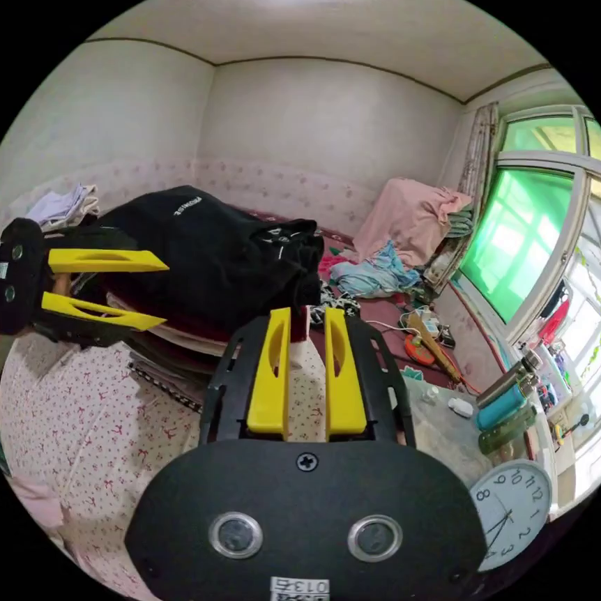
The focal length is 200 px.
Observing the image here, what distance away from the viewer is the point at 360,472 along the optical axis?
0.128 ft

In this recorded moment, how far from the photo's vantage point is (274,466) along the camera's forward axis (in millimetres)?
42

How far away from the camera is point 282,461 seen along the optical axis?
0.140ft

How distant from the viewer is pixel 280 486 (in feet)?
0.121

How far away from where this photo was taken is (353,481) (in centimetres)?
3.7

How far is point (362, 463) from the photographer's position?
41 mm

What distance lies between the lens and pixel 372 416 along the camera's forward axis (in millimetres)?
60

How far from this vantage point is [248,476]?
0.127 feet

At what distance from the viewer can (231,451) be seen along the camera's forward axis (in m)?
0.045
